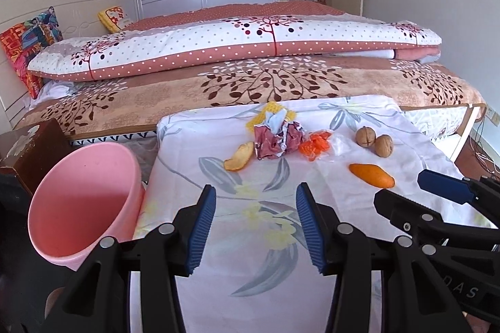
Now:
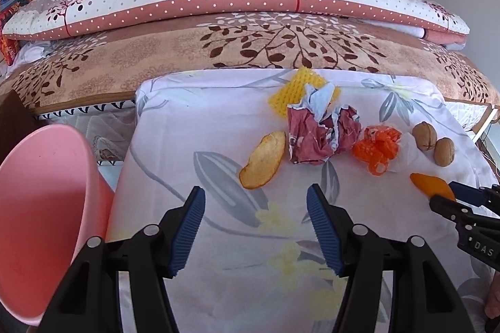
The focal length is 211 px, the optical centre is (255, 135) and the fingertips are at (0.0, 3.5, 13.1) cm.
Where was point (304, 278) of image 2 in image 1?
[262, 222]
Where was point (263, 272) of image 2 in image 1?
[237, 218]
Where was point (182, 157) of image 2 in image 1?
[191, 161]
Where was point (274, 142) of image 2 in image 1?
[247, 148]
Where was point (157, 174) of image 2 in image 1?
[176, 170]
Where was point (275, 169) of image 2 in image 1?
[246, 162]
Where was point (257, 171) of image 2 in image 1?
[235, 162]
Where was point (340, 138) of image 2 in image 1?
[288, 141]
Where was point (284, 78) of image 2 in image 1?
[258, 110]
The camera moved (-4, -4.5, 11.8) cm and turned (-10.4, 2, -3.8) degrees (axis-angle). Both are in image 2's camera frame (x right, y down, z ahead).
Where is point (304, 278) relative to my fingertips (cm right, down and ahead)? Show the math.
Same point in image 1: (262, 222)
Lens distortion: too large to triangulate
Depth by eye ≈ 12.0 cm
Right of the camera ≈ 3.4 cm
Down from the camera ≈ 10.1 cm
From the fingertips = (right, down, depth) − fingertips = (3.4, 10.1, 12.0) − (0.0, 3.5, 13.1) = (3.4, 6.6, -1.1) cm
Would the fingertips close on that exact spot? no
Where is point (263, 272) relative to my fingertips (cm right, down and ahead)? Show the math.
Same point in image 1: (237, 218)
Lens distortion: too large to triangulate
Depth by eye ≈ 12.3 cm
Right of the camera ≈ 0.5 cm
Down from the camera ≈ 9.5 cm
From the fingertips = (right, down, depth) − fingertips = (0.5, 9.5, 12.3) − (0.0, 3.5, 13.1) = (0.5, 6.0, -0.8) cm
Would the fingertips close on that exact spot? no
